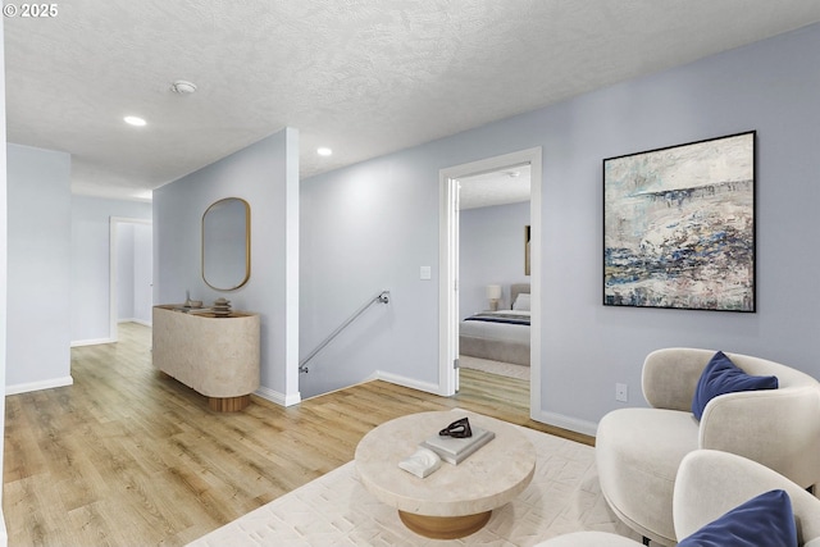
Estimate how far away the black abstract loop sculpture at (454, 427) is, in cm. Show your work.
Endpoints: (438, 435), (470, 425)
True span ~ 15.8 cm
Apparent span = sqrt((470 - 438)**2 + (435 - 425)**2) = 34 px
Focal length ~ 400 px
Depth = focal length * true span / apparent span = 400 * 15.8 / 34 = 185.9 cm
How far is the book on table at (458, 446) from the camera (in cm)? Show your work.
Endpoints: (421, 446), (493, 432)
True span ~ 32.8 cm
Apparent span = sqrt((493 - 421)**2 + (446 - 432)**2) = 73 px
Depth = focal length * true span / apparent span = 400 * 32.8 / 73 = 179.7 cm
